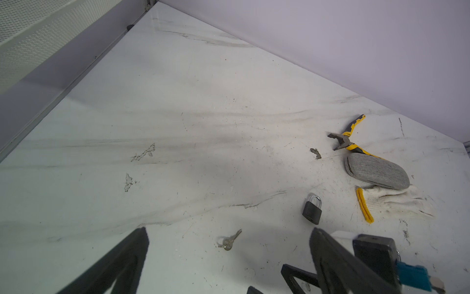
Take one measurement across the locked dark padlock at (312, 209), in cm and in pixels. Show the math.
Actual size ≈ 5.8 cm
Edges: (309, 221), (317, 195)
Size in pixels = sqrt((317 - 309)^2 + (221 - 195)^2) = 27 px
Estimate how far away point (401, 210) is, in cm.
37.4
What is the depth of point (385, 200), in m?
0.373
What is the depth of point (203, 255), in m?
0.260
